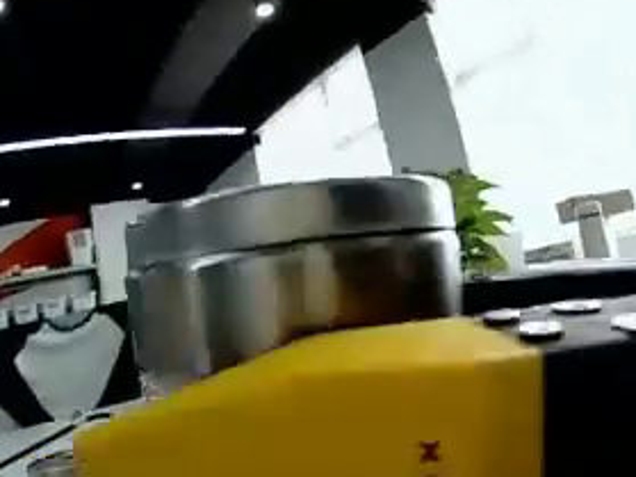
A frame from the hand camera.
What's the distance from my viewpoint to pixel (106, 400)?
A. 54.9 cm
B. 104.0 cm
B.

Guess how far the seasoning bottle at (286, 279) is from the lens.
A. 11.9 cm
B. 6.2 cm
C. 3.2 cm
B.

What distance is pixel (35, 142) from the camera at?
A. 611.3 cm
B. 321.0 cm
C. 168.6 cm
B.

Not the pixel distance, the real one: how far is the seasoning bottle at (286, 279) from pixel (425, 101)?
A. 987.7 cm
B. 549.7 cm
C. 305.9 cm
C.

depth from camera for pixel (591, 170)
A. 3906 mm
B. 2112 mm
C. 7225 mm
B.

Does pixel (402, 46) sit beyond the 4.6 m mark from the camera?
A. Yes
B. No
B.

